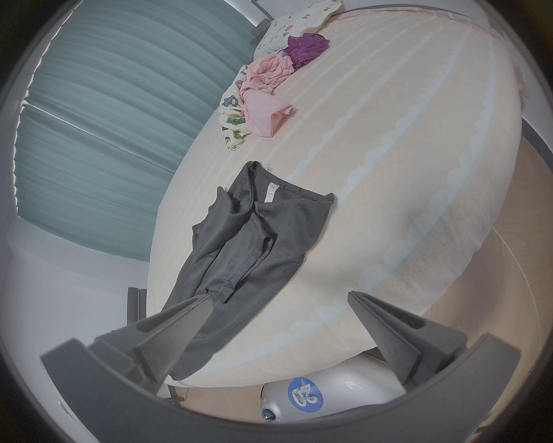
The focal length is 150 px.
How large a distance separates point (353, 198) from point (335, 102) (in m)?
0.175

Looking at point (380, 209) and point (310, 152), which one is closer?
point (380, 209)

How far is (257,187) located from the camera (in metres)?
0.232

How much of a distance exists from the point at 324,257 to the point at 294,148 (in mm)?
167

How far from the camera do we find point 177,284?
0.331 meters

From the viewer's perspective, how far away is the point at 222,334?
186 millimetres

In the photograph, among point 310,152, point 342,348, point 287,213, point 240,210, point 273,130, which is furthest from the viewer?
point 273,130

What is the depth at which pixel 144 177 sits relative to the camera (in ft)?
4.242

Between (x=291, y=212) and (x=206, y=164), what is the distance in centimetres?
46.9

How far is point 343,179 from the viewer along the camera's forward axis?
15.0 centimetres

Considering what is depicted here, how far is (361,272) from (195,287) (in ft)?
0.975

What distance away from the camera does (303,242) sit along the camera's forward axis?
0.480ft

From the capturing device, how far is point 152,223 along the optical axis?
5.649 ft

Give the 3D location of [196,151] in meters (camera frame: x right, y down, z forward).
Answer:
(-0.459, -0.404, 0.750)

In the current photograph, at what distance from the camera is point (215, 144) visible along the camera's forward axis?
51.3 cm

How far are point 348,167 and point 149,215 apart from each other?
2.309 meters

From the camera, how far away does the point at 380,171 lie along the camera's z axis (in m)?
0.125

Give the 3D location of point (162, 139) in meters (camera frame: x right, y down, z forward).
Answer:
(-1.139, -0.813, 1.141)

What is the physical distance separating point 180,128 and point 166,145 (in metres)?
0.224

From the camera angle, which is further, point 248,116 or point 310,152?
point 248,116

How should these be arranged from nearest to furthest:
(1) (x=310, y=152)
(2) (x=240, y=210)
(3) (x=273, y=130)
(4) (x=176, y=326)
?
(4) (x=176, y=326) → (1) (x=310, y=152) → (2) (x=240, y=210) → (3) (x=273, y=130)

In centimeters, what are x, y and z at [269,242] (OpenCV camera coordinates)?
(-0.8, 2.3, 17.2)
